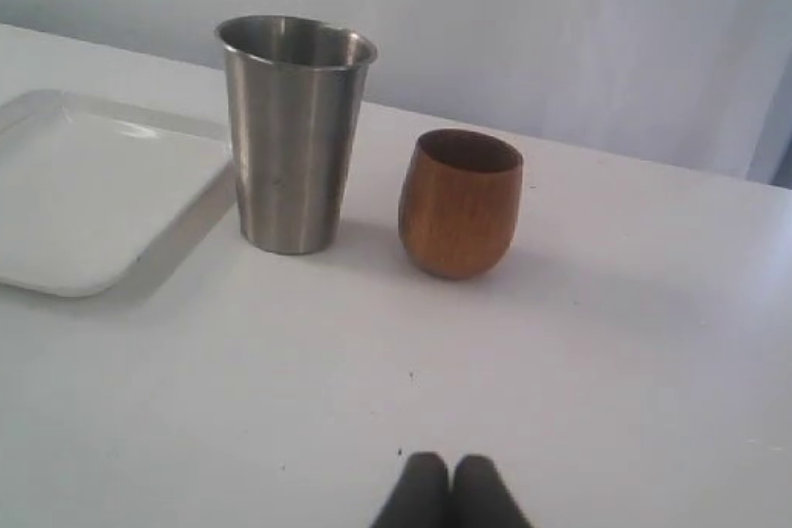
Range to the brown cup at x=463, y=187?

Its depth is about 44.5 centimetres.

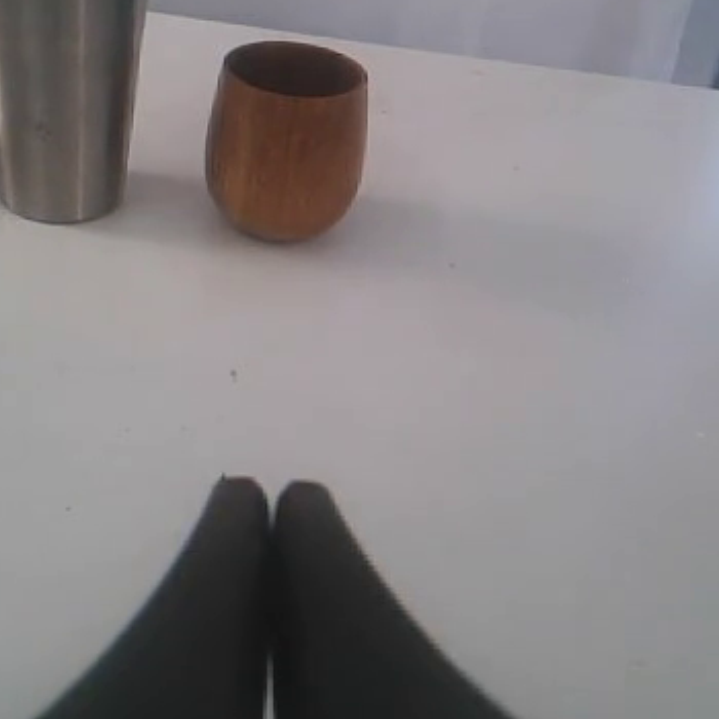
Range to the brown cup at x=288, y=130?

Its depth is about 44.7 centimetres.

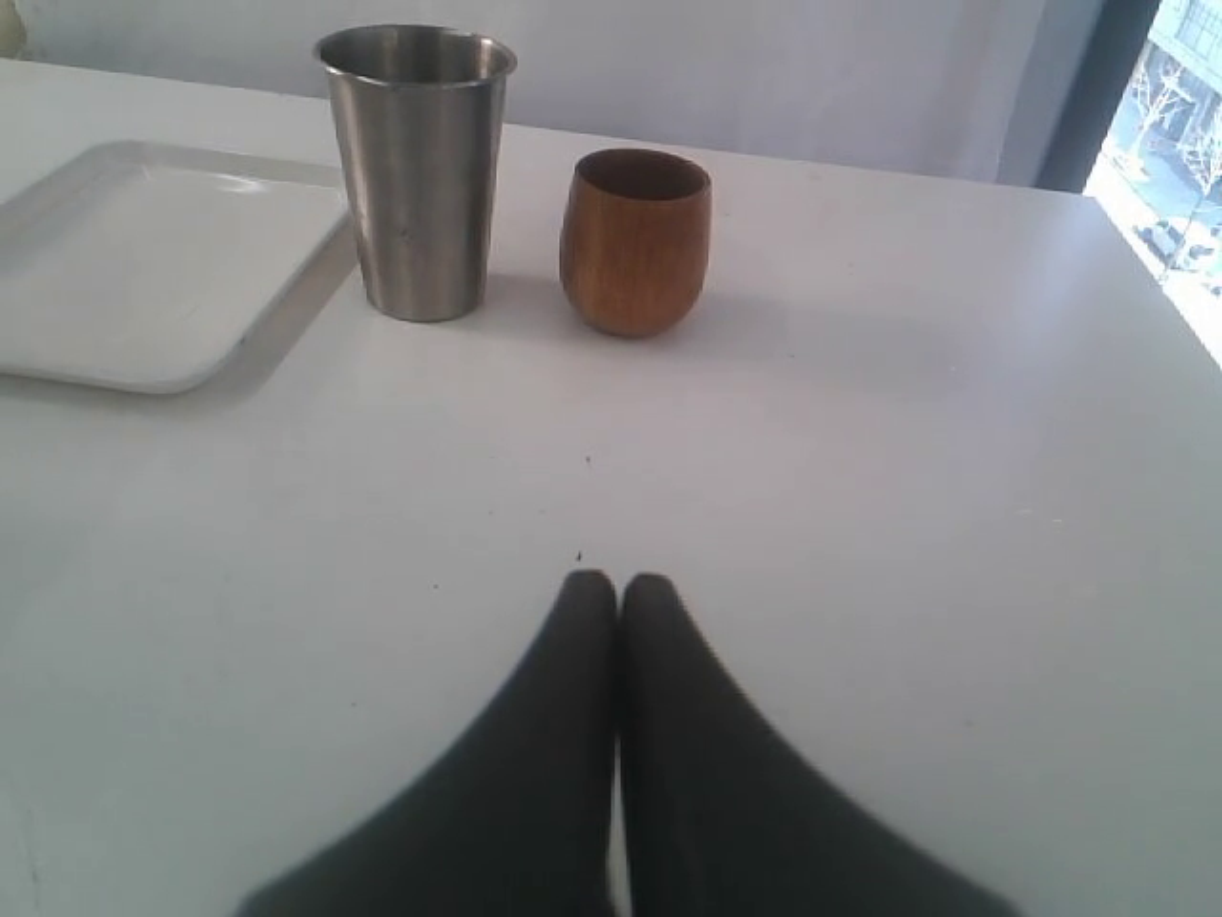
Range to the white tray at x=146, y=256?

Its depth is about 51.9 centimetres.

